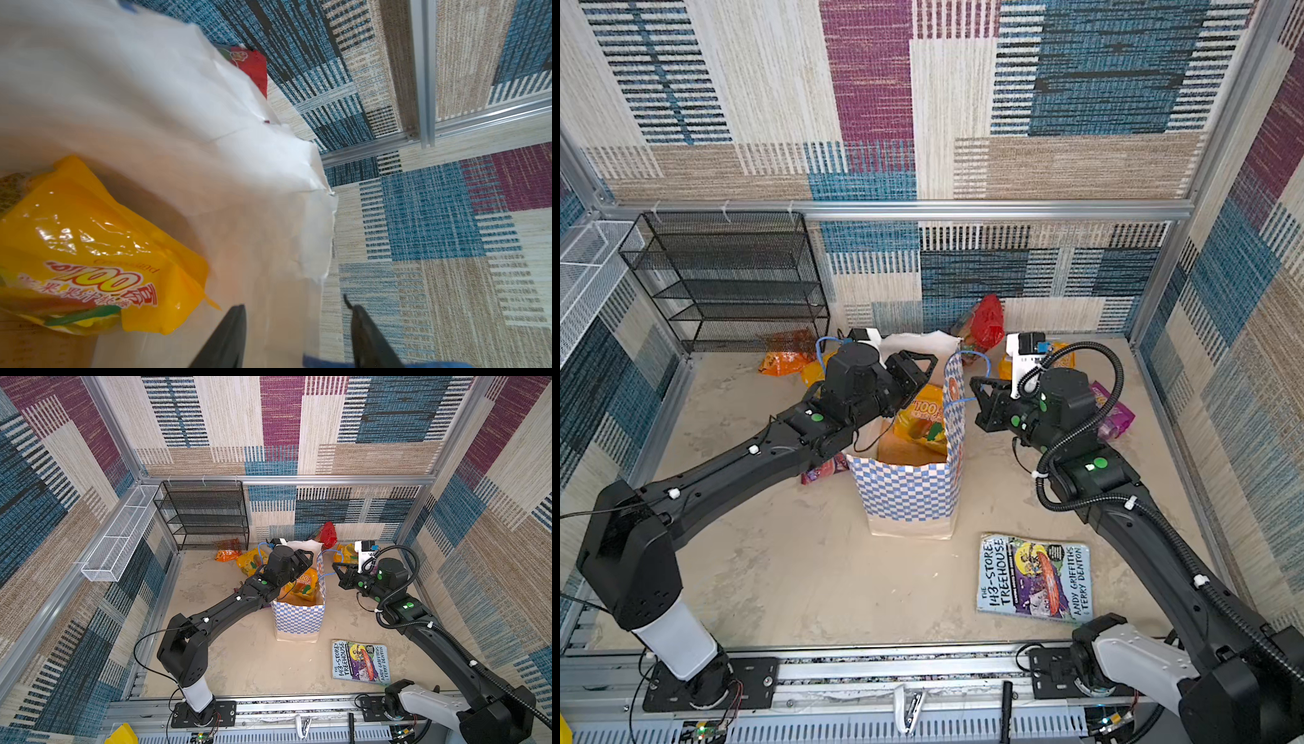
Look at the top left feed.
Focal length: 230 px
Estimate how much forward motion is left before the fingertips come level with the yellow packet located at (x=84, y=236).
4.4 cm

The yellow packet located at (x=84, y=236) right of the gripper? Reply YES or NO.
NO

How far is the yellow packet located at (x=84, y=236) displaced vertically from the end effector's aim, in the end effector frame?
up by 0.5 cm

